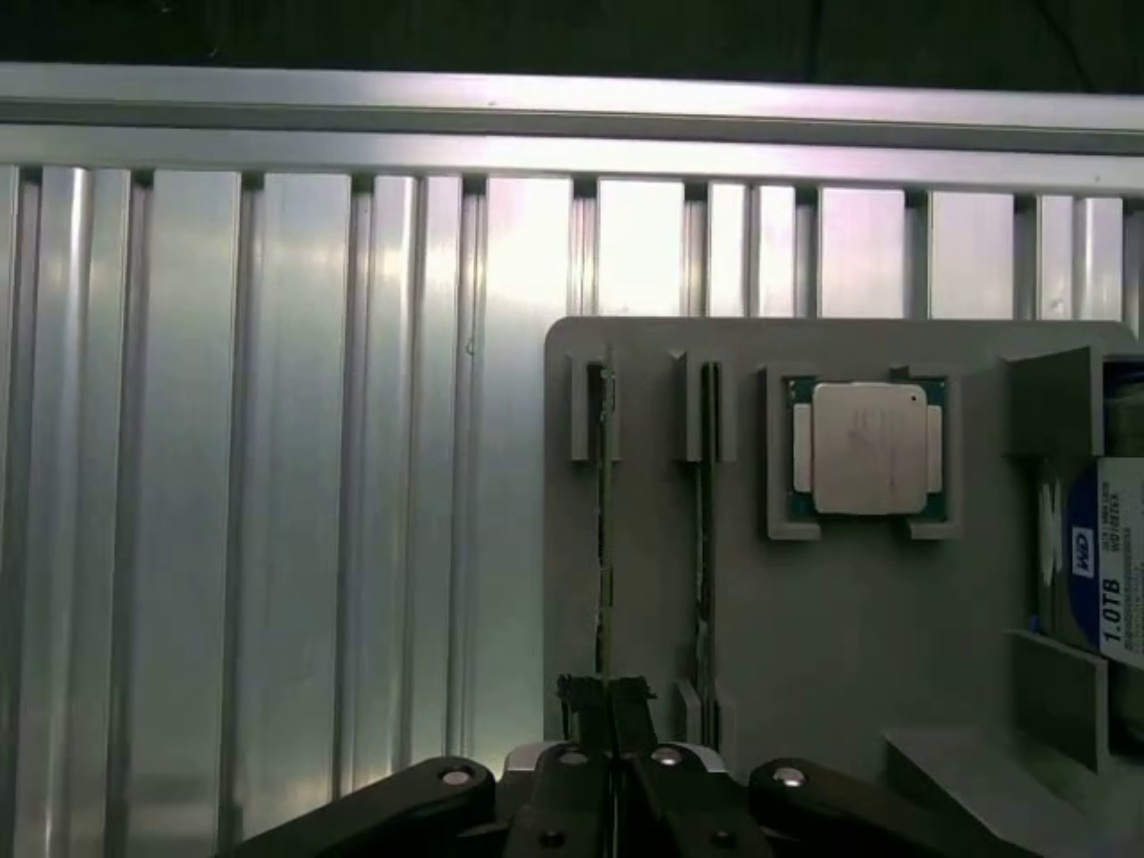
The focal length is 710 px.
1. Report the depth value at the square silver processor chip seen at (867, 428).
Looks like 22.9 cm.
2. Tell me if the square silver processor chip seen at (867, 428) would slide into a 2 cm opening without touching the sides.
no
